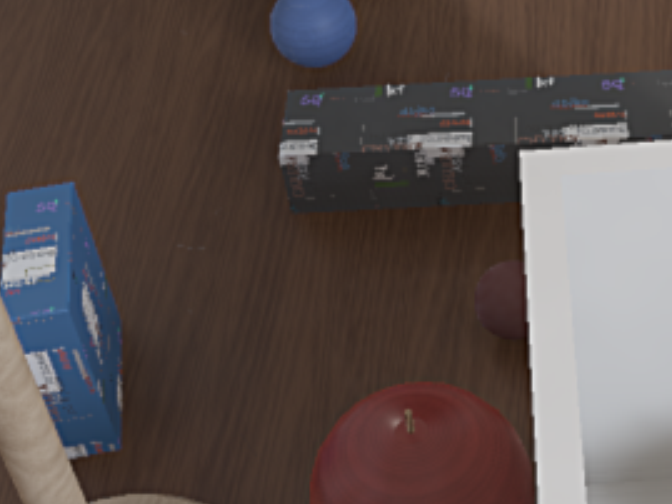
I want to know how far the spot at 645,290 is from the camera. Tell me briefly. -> I'd say 57.1cm.
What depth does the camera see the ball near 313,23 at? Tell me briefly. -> The ball near 313,23 sits about 82.5cm away.
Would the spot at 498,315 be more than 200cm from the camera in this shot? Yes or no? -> no
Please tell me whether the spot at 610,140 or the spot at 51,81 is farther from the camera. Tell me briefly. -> The spot at 51,81 is deeper.
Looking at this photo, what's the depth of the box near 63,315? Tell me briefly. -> Depth: 64.4cm.
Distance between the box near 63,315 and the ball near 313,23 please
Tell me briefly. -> roughly 24.3cm
